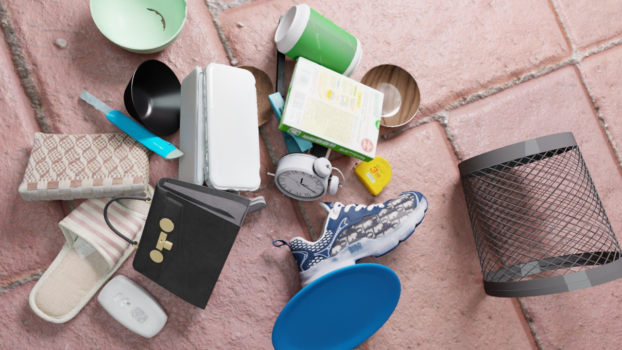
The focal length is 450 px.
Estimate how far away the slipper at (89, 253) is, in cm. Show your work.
Edge pixels: (137, 201), (37, 315)
Physical size parallel to the image plane ~ 24.3 cm
Size in pixels = sqrt((137 - 37)**2 + (315 - 201)**2) = 152 px
Distance = focal length * physical size / size in pixels = 450 * 24.3 / 152 = 71.9 cm
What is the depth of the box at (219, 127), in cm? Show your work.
Edge pixels: (223, 64), (220, 190)
Physical size parallel to the image plane ~ 20.9 cm
Size in pixels = sqrt((223 - 220)**2 + (190 - 64)**2) = 126 px
Distance = focal length * physical size / size in pixels = 450 * 20.9 / 126 = 74.6 cm
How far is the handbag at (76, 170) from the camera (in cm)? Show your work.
Edge pixels: (25, 169), (149, 168)
Physical size parallel to the image plane ~ 19.8 cm
Size in pixels = sqrt((149 - 25)**2 + (169 - 168)**2) = 124 px
Distance = focal length * physical size / size in pixels = 450 * 19.8 / 124 = 71.9 cm
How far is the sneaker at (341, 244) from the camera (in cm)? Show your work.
Edge pixels: (291, 253), (426, 199)
Physical size parallel to the image plane ~ 24.8 cm
Size in pixels = sqrt((426 - 291)**2 + (253 - 199)**2) = 145 px
Distance = focal length * physical size / size in pixels = 450 * 24.8 / 145 = 77.0 cm
